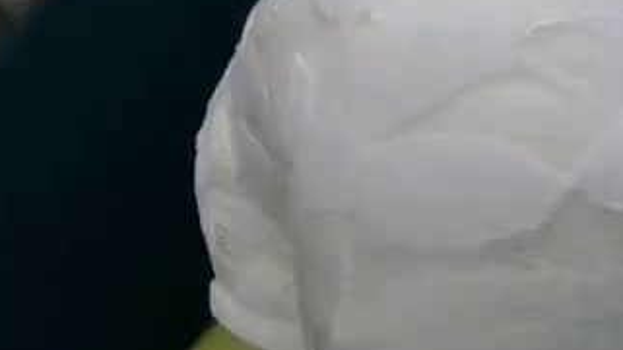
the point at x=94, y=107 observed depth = 15.8 cm
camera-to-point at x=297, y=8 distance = 7.9 cm
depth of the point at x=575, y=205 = 5.7 cm
